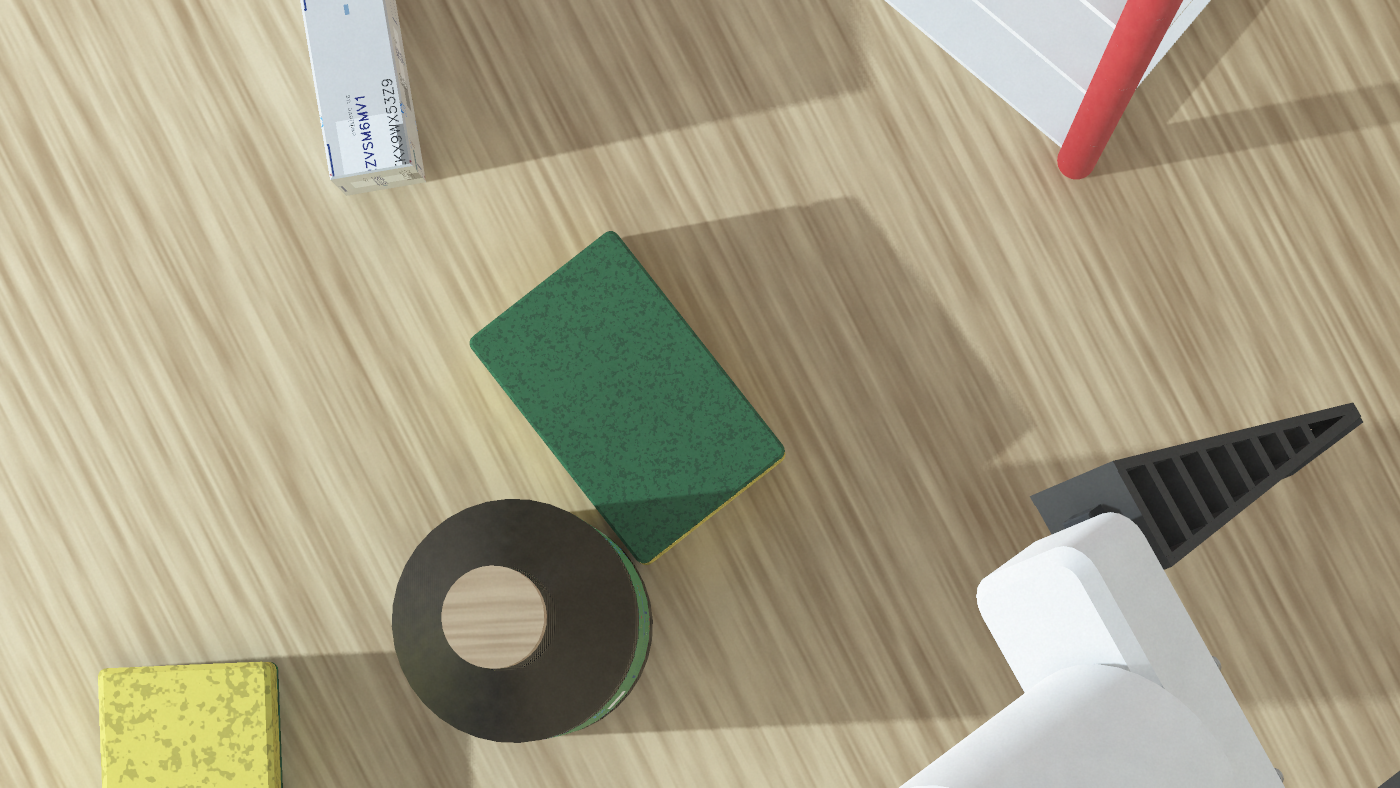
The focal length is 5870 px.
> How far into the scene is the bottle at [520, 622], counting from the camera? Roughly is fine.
6 feet
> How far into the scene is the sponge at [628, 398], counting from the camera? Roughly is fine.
6 feet
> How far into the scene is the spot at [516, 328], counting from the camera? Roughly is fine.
6 feet
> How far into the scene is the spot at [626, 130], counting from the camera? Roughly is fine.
7 feet
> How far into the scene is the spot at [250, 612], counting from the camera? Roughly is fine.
7 feet
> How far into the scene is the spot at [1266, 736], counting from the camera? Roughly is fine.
7 feet
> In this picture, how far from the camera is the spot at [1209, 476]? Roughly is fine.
5 feet
